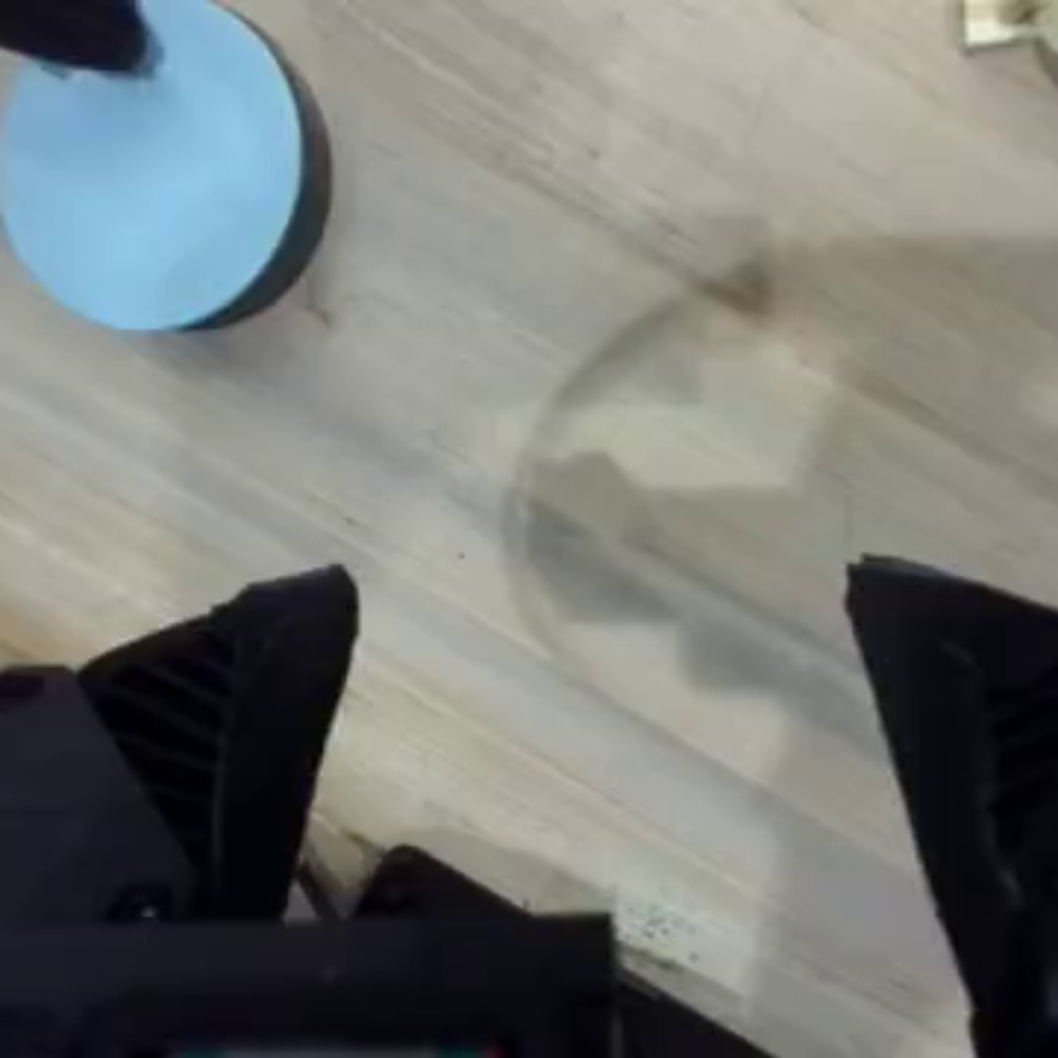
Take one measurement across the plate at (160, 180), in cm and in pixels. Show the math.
True span ~ 11.9 cm
Edge pixels: (19, 260), (307, 94)
Apparent span = sqrt((307 - 19)**2 + (260 - 94)**2) = 332 px
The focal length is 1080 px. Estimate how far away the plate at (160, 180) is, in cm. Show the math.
Distance = focal length * true span / apparent span = 1080 * 11.9 / 332 = 38.7 cm
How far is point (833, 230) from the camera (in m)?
0.36
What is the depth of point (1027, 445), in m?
0.37
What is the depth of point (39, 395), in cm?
41.0
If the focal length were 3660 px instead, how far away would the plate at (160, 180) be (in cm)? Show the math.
Distance = focal length * true span / apparent span = 3660 * 11.9 / 332 = 131.2 cm
